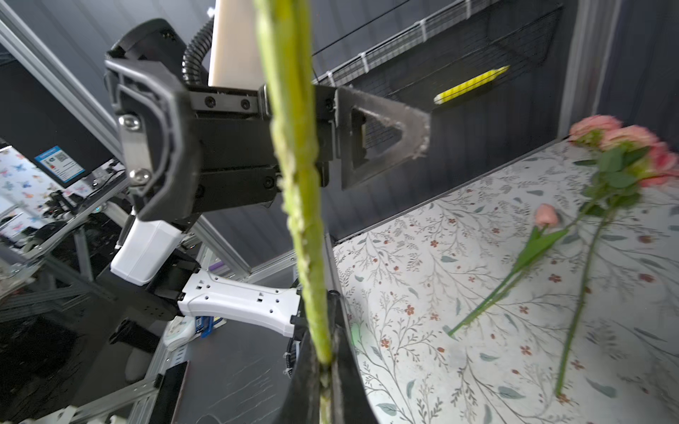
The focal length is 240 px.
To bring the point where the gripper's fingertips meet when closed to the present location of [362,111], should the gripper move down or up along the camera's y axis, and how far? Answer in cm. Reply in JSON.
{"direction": "up", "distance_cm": 10.4}

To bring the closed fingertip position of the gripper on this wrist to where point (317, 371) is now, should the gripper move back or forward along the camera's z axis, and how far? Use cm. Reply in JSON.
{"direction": "back", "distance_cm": 2.5}

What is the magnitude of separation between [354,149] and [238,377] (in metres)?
0.576

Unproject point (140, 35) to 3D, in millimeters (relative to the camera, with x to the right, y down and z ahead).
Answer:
(-128, -111, 164)

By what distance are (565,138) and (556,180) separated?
18.7cm

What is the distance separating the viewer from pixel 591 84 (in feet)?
1.882

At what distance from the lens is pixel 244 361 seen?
0.545m

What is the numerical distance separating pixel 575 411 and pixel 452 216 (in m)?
0.360

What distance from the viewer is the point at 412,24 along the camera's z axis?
473 mm

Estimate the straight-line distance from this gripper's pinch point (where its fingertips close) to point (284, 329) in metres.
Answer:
0.326

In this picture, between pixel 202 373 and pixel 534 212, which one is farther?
pixel 202 373

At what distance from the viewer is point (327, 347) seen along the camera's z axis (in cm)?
7.2

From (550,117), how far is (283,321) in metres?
0.818

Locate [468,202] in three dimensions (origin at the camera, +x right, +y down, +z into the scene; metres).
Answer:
(0.355, -0.010, 0.595)

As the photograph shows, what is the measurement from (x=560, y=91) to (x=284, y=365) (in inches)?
35.69

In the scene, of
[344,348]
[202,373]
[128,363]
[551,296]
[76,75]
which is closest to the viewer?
[344,348]

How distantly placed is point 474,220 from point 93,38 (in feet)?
2.728

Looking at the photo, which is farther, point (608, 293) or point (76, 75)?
point (76, 75)

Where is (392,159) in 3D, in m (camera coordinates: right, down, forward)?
(0.035, -0.023, 0.128)

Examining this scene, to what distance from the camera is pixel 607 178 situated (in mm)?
473

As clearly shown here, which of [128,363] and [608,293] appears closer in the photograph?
[608,293]

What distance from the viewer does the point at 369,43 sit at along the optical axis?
0.483 metres

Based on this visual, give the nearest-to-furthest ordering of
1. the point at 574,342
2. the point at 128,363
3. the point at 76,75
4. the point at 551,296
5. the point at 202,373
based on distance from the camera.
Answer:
1. the point at 574,342
2. the point at 551,296
3. the point at 76,75
4. the point at 202,373
5. the point at 128,363

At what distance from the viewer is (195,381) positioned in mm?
562

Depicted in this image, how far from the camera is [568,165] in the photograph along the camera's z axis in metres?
0.548

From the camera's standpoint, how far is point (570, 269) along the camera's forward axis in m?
0.408

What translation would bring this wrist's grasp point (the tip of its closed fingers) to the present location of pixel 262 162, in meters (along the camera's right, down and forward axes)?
(-0.039, -0.076, 0.052)
